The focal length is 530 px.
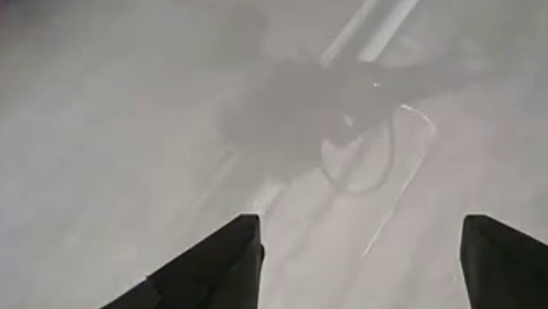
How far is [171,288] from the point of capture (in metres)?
0.075

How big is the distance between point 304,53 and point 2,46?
0.152 m

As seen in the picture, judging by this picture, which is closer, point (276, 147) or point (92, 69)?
point (276, 147)

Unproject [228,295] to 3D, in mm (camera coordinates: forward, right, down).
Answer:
(81, -7, 21)

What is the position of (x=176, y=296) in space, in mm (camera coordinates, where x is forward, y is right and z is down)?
(72, -13, 19)

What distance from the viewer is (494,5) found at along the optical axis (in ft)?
0.913

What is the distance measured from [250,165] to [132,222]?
0.183ft

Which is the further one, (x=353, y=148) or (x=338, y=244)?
(x=353, y=148)

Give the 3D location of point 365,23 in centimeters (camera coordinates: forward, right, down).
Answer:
(27.4, 4.8, -6.8)

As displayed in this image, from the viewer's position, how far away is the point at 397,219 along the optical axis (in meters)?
0.224

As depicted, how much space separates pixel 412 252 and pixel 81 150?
0.152 metres

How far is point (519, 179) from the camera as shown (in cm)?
23.0

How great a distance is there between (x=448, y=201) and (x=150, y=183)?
13.0cm

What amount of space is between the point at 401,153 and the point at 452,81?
49mm

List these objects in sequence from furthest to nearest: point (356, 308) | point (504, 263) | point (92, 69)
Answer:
point (92, 69) → point (356, 308) → point (504, 263)

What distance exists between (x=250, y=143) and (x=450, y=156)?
9.1cm

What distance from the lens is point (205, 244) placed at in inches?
3.61

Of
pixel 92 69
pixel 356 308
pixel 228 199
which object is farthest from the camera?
pixel 92 69

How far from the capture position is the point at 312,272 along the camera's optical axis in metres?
0.214

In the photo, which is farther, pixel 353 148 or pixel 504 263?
pixel 353 148

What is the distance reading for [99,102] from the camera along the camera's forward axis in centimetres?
25.5

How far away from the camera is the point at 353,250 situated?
218 millimetres

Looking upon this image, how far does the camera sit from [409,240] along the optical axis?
219 mm
